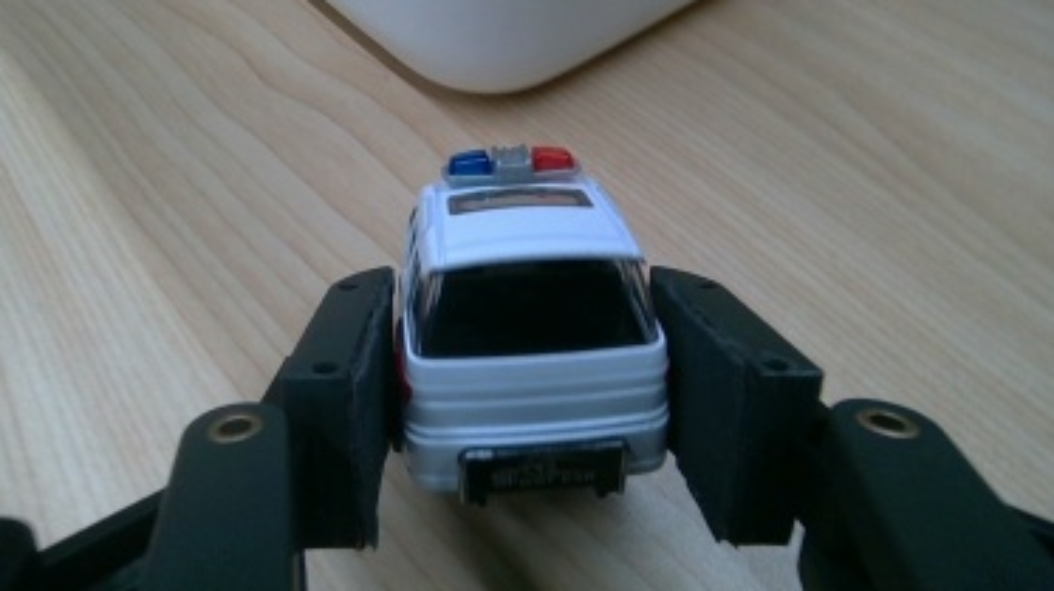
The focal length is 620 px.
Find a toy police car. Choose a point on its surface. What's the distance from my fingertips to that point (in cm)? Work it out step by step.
Where the fingertips would meet: at (516, 307), depth ≈ 11.2 cm
Toy police car: at (501, 442), depth ≈ 7.8 cm
Ahead = object depth - fingertip depth = 7.8 - 11.2 = -3.4 cm
Right of the fingertips ≈ -0.5 cm
Down from the fingertips ≈ 1.5 cm
Total distance = √(ahead² + right² + down²) = √((-3.4)² + (-0.5)² + 1.5²) = 3.7 cm
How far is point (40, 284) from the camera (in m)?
0.140
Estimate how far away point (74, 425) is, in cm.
12.2
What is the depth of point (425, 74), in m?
0.167
